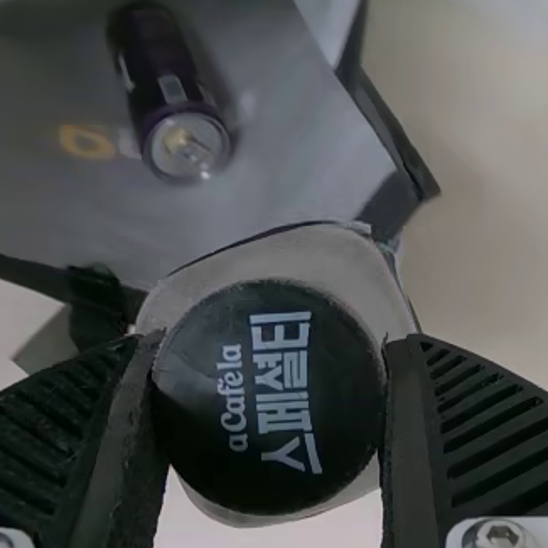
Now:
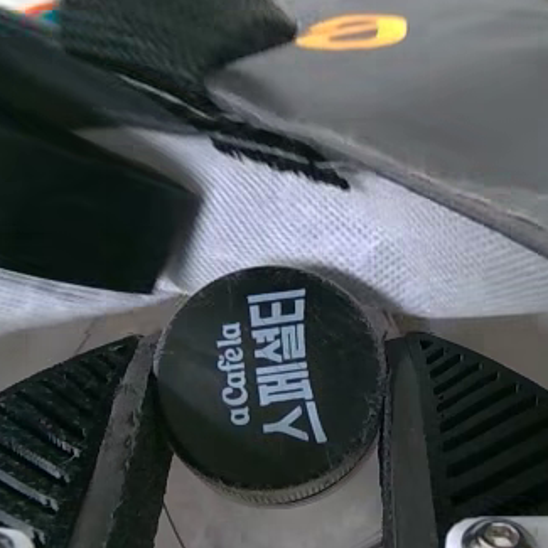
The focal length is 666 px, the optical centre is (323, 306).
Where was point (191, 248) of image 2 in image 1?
out of view
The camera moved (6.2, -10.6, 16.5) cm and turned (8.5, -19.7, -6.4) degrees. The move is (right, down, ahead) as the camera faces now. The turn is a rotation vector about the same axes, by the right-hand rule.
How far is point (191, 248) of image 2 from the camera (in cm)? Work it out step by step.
Match in image 1: out of view, so can't triangulate
Depth ≈ 13.5 cm
